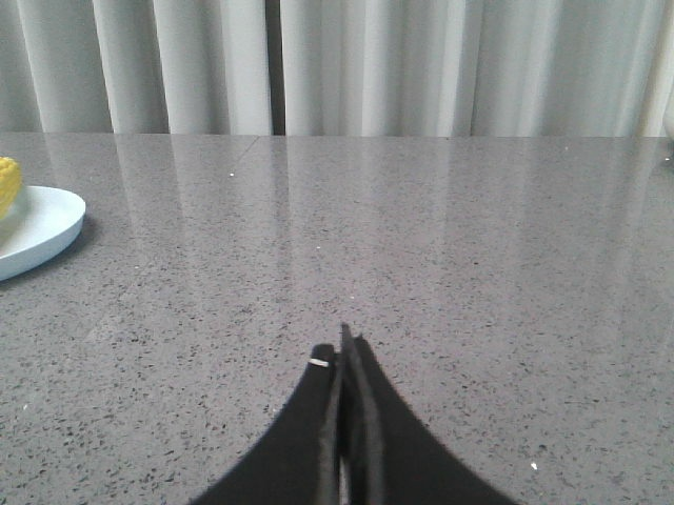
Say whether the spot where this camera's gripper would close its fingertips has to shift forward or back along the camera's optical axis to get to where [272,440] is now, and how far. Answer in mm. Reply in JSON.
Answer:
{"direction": "back", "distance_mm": 40}

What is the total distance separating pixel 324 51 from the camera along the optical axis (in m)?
0.73

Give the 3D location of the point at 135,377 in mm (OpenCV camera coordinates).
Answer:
(-98, 68, 259)

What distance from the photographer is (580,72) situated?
2.368ft

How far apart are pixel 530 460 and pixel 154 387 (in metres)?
0.17

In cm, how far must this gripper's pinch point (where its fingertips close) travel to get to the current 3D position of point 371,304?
20.7

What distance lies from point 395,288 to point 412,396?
103 mm

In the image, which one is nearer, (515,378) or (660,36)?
(515,378)

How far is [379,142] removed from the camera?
718 millimetres

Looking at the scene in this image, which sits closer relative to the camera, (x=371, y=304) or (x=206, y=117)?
(x=371, y=304)

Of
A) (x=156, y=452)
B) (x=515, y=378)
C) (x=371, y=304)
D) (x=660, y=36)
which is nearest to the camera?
(x=156, y=452)

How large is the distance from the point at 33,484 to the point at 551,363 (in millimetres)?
240

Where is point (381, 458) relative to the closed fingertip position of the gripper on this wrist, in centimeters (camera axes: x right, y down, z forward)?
(0.3, -0.3, -4.6)

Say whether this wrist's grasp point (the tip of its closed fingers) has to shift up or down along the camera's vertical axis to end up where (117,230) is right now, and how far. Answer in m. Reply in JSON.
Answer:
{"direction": "up", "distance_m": 0.040}

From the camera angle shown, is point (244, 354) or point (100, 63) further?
point (100, 63)

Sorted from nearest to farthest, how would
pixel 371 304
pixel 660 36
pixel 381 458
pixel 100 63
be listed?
pixel 381 458, pixel 371 304, pixel 660 36, pixel 100 63

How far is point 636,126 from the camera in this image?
2.434ft

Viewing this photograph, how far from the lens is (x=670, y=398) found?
0.800ft

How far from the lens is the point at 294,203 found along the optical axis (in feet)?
1.61

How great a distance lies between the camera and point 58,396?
247 mm

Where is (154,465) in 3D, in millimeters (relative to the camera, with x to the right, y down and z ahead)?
(-72, 90, 210)

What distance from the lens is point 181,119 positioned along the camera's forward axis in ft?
2.53

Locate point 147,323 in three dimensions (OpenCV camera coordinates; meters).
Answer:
(-0.108, 0.049, 0.304)

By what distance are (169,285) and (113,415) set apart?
0.395 ft

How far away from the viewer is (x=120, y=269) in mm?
366

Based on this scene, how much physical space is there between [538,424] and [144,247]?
299 millimetres

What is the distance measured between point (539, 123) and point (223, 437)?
2.185 feet
